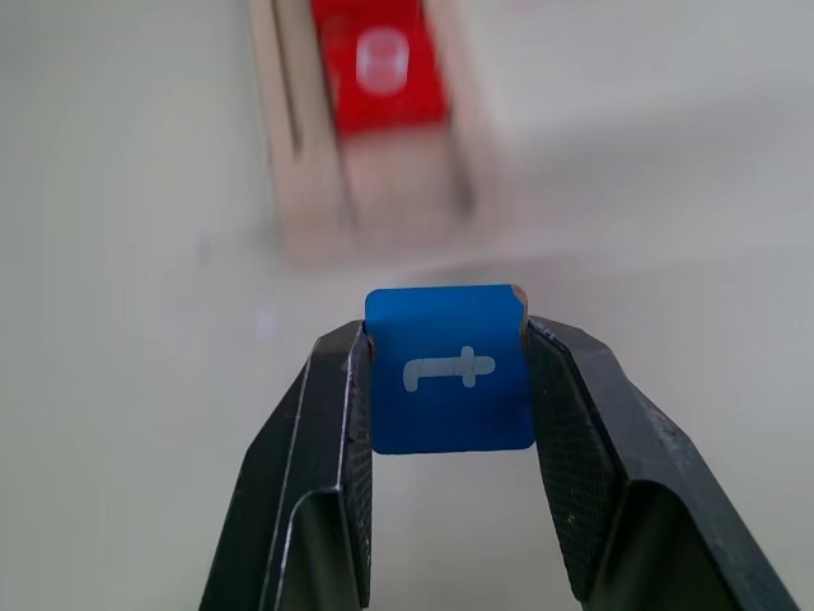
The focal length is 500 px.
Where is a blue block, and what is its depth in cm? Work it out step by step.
Position in the image: (450, 372)
Endpoints: (444, 288), (453, 451)
Span in pixels = √((453 - 444)² + (451 - 288)²) = 163 px
Actual span ≈ 3.2 cm
Depth = focal length · actual span / span in pixels = 500 · 3.2 / 163 = 9.8 cm
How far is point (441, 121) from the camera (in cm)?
13.4
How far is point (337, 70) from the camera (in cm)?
13.6
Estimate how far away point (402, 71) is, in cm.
13.6
